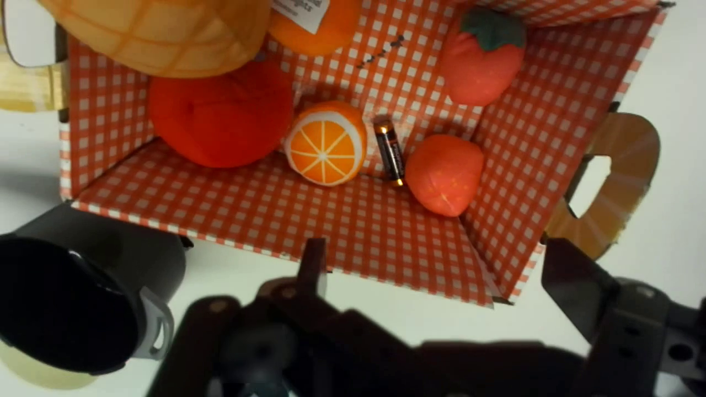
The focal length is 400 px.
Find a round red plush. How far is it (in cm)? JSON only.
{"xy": [220, 115], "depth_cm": 21.7}
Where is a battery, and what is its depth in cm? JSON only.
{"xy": [389, 151], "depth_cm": 29.2}
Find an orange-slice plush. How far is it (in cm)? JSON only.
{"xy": [326, 144], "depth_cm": 26.0}
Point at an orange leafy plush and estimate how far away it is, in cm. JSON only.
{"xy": [166, 33], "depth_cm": 15.0}
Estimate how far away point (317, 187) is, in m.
0.286
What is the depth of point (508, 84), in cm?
24.3
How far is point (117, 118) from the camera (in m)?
0.232
